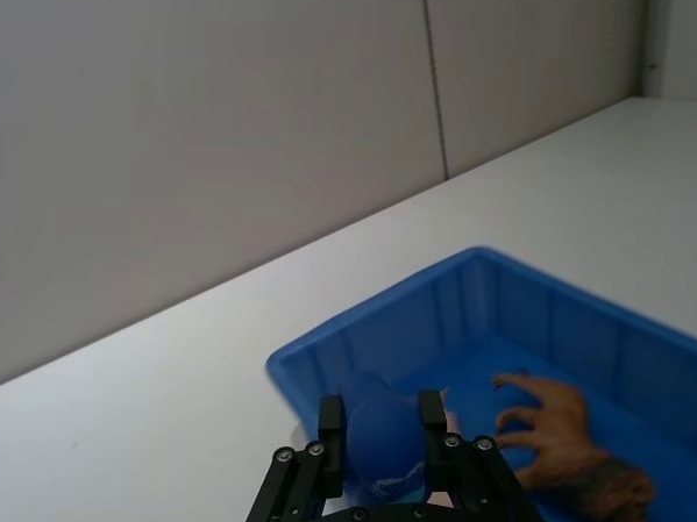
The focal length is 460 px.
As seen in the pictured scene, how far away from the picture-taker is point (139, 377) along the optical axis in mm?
391

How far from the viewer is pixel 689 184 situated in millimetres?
486

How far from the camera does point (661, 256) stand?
1.278ft

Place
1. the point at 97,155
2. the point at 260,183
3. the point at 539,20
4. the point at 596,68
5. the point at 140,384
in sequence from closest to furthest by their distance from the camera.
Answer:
the point at 140,384 < the point at 97,155 < the point at 260,183 < the point at 539,20 < the point at 596,68

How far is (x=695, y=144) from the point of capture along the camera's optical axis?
22.29 inches

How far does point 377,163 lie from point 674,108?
0.493 meters

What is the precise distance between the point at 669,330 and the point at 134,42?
45.4 centimetres

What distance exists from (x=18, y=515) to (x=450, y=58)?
61.1 cm

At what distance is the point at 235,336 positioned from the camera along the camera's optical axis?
0.415m

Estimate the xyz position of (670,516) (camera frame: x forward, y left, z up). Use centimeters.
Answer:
(21.2, -15.1, -12.0)

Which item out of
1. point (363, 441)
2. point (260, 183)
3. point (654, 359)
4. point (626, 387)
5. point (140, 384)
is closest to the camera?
point (363, 441)

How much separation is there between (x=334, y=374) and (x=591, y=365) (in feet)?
0.504

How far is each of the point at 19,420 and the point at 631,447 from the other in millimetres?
436

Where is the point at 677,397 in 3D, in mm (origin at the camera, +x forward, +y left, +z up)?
(226, -165, -68)

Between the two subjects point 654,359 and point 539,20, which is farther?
point 539,20

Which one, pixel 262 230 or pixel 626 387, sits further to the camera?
pixel 262 230

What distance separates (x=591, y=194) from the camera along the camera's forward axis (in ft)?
1.679

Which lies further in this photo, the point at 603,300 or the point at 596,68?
the point at 596,68

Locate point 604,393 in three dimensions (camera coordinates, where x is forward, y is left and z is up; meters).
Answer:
(0.268, -0.152, -0.079)

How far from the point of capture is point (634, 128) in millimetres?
655

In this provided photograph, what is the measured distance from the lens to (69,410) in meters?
0.369

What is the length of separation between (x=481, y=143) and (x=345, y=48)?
10.07 inches

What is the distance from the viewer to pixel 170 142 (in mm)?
444
